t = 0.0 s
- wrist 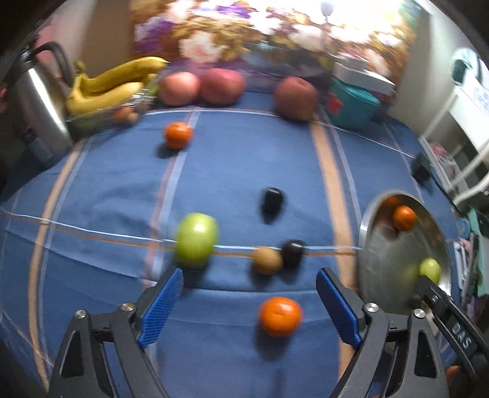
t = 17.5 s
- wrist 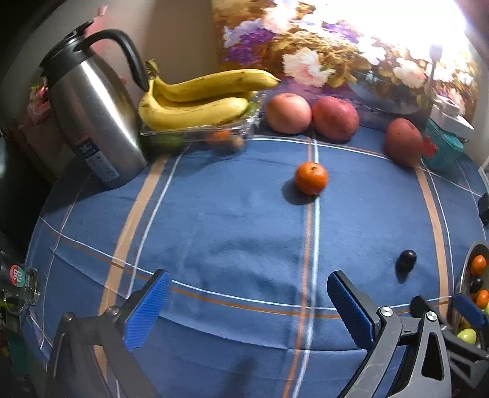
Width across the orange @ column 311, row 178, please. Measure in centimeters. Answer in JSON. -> {"answer_cm": 3.8}
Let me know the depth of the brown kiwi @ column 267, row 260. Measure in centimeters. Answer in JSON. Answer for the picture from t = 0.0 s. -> {"answer_cm": 16.4}
